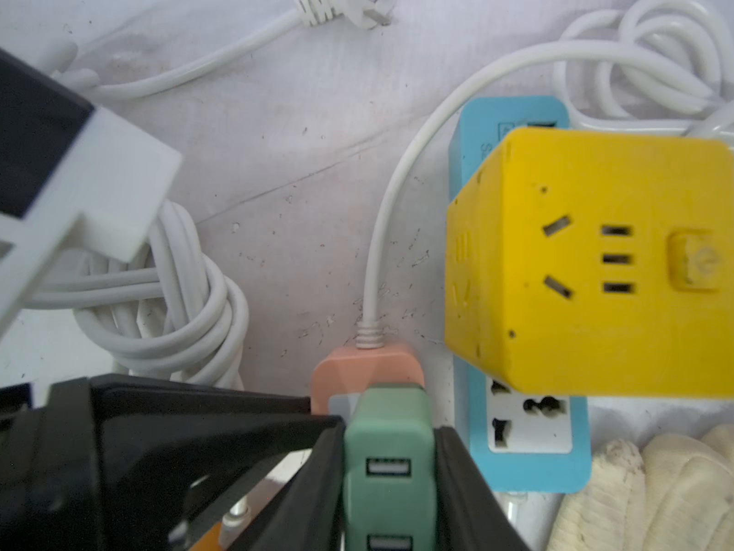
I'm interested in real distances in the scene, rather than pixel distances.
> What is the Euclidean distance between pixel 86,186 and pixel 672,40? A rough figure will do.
0.25m
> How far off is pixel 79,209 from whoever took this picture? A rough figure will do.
0.07m
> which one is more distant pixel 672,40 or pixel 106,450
Pixel 672,40
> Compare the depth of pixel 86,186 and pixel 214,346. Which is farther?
Pixel 214,346
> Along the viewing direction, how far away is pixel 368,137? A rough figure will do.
0.17m
